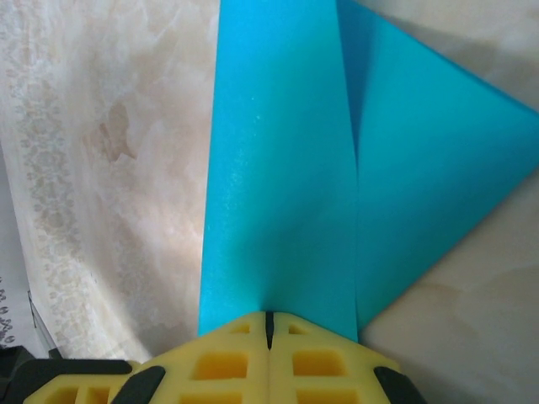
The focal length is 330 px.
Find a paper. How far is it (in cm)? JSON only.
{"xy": [286, 168], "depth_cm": 8.0}
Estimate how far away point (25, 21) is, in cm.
26.1
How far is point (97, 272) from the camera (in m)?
0.23
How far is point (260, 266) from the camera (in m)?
0.09
